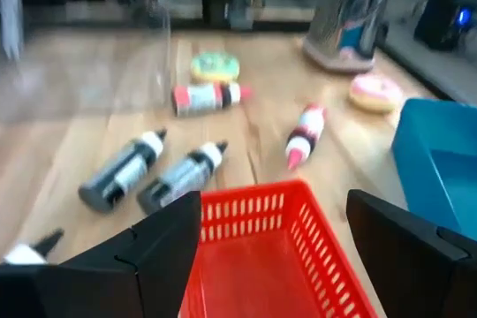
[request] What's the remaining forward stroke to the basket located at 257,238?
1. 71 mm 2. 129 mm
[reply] 2. 129 mm
